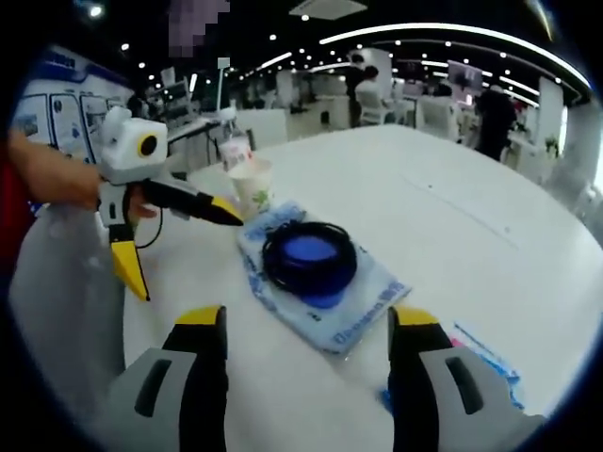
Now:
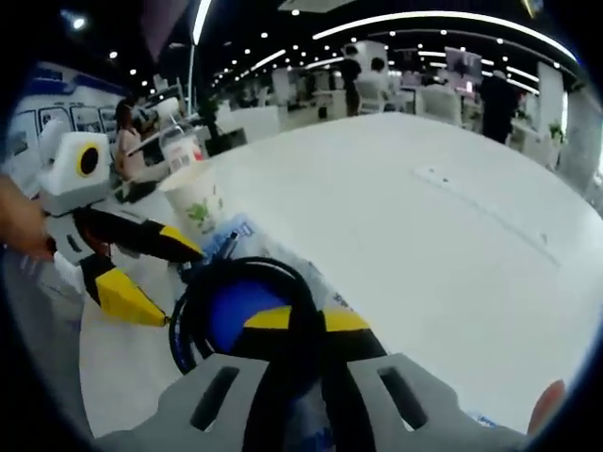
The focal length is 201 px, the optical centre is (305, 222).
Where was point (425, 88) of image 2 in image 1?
[426, 99]
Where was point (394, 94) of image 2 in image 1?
[395, 103]
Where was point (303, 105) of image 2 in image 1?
[306, 109]
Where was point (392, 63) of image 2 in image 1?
[396, 71]
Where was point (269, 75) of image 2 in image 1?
[274, 76]
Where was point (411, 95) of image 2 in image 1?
[412, 105]
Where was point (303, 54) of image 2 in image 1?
[309, 57]
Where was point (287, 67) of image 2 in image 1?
[292, 69]
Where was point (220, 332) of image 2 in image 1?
[294, 269]
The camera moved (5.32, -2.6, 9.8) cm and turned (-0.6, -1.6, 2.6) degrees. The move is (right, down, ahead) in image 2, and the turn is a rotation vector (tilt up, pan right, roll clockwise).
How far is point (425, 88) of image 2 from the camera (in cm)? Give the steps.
Match in image 1: (426, 99)
Lens distortion: too large to triangulate
Estimated depth ≈ 155.3 cm
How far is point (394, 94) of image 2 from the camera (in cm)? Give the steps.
Match in image 1: (395, 103)
Lens distortion: too large to triangulate
Estimated depth ≈ 250.3 cm
